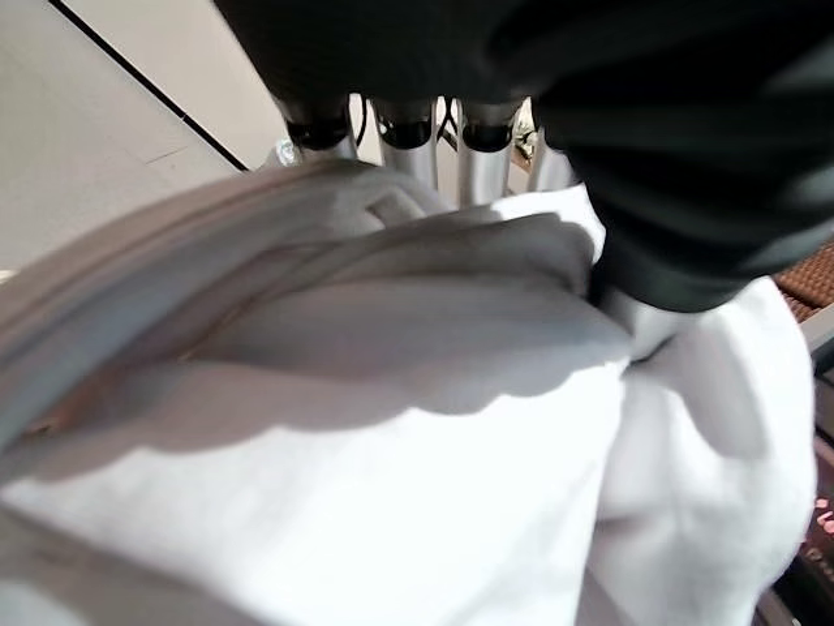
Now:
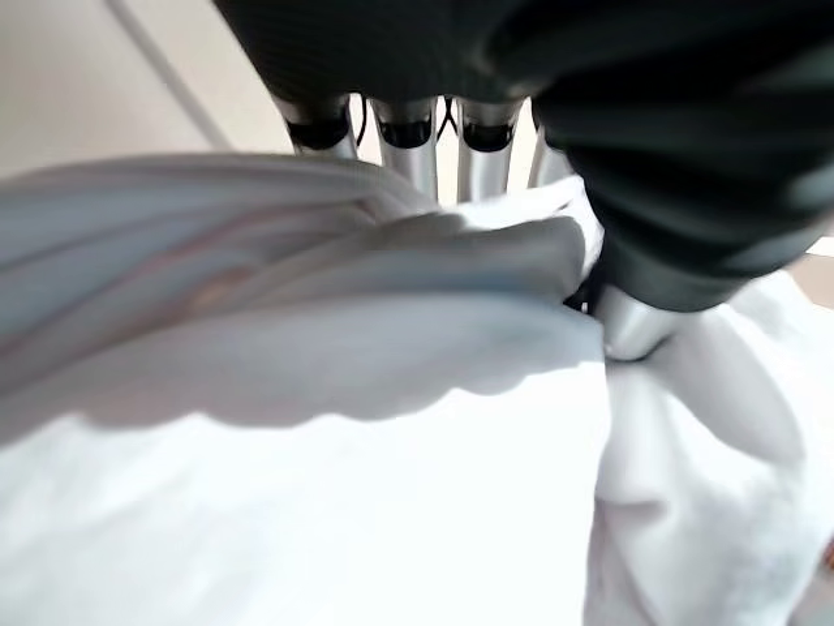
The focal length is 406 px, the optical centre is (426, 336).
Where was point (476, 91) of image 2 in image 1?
on the gripper
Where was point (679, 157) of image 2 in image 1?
on the gripper
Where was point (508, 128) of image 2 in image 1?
on the gripper
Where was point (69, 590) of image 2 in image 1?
out of view
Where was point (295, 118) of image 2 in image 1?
on the gripper
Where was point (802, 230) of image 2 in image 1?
on the gripper
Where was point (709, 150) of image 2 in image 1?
on the gripper
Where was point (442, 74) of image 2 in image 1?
on the gripper
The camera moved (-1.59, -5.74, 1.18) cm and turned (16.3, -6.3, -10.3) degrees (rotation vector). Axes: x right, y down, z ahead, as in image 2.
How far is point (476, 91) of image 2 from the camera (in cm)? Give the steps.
In image 1: it moves with the camera, so can't triangulate
Estimated depth ≈ 7.3 cm
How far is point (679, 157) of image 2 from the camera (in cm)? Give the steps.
In image 1: it moves with the camera, so can't triangulate
Estimated depth ≈ 6.5 cm
